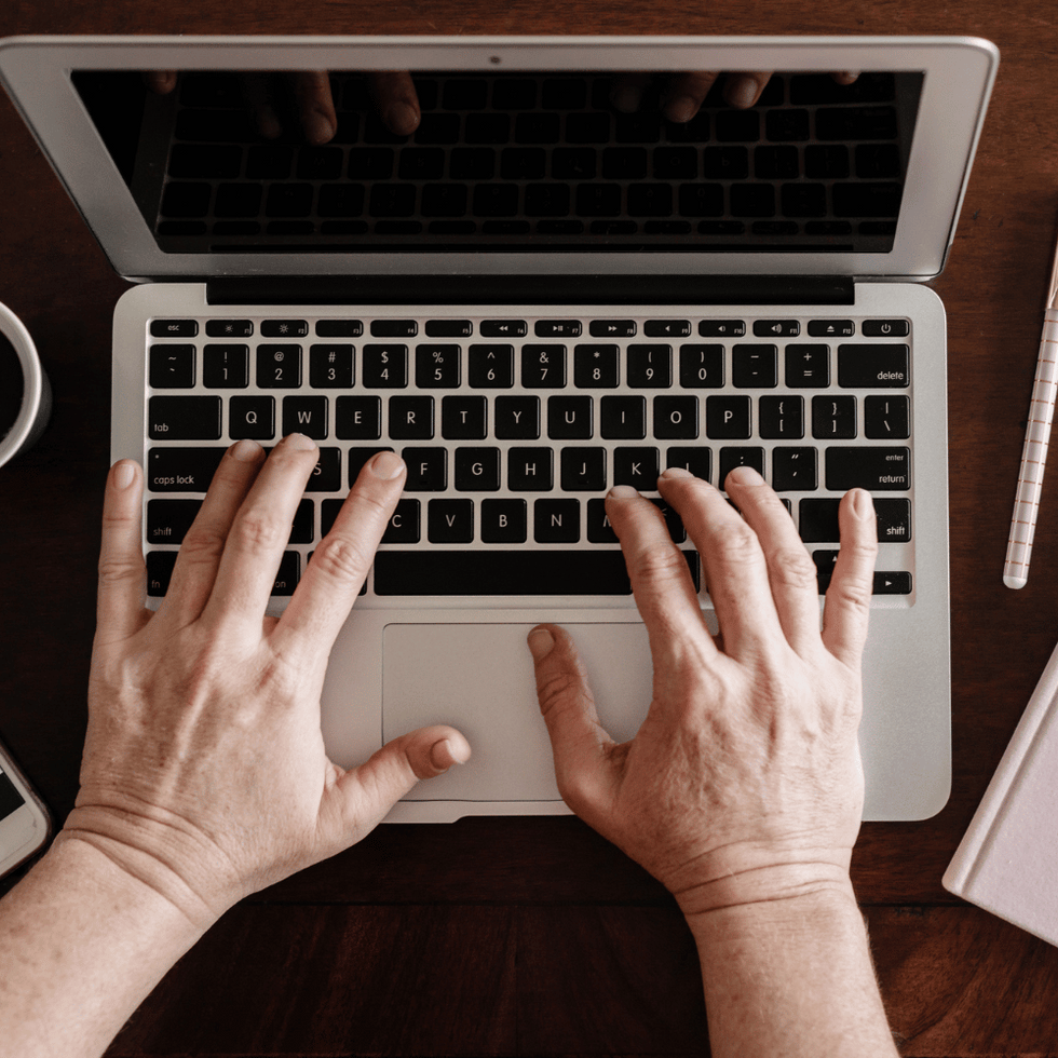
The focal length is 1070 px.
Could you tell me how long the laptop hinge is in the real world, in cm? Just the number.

23.3

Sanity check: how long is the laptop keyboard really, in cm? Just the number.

27.1

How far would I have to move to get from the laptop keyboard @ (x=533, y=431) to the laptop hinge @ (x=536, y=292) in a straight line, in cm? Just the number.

5.1

